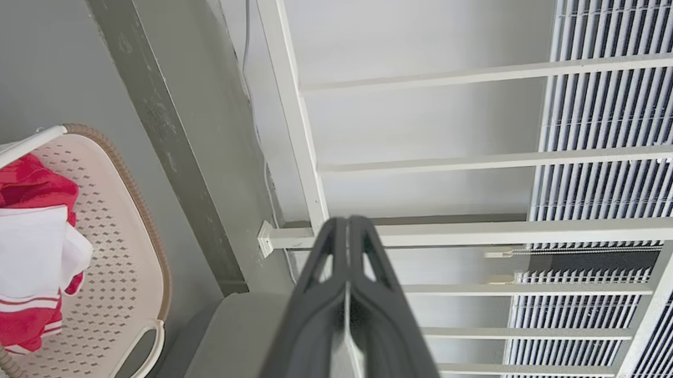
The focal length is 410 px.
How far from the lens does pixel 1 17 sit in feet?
1.495

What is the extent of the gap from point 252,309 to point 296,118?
1.229ft

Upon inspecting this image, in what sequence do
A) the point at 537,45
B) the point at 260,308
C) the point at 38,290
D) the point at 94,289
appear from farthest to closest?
the point at 537,45 → the point at 260,308 → the point at 94,289 → the point at 38,290

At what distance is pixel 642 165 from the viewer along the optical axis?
82.3 centimetres

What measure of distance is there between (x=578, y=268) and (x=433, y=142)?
475 mm

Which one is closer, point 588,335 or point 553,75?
point 553,75

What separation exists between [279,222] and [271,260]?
118mm

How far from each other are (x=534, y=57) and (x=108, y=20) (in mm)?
856

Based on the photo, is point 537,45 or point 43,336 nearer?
point 43,336

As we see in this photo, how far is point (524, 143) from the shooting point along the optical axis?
103.2cm

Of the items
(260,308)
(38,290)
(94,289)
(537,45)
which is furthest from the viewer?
(537,45)

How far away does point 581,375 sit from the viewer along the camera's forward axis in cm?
108.1

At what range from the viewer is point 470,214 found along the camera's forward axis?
3.780 ft

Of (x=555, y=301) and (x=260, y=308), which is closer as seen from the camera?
(x=260, y=308)

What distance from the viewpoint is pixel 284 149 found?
3.590 ft

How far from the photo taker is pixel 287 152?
3.601 ft

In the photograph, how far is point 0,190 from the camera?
0.388 metres

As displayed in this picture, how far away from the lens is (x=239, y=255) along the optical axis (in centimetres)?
89.3

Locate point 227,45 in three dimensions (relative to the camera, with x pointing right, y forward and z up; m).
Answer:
(-0.241, 0.901, 0.320)

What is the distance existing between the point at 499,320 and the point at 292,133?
0.840 m

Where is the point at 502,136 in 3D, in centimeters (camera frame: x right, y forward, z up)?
(42.6, 104.5, 13.6)

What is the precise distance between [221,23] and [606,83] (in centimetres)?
77.4

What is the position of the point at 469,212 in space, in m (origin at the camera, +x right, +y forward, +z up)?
(0.376, 1.149, -0.065)
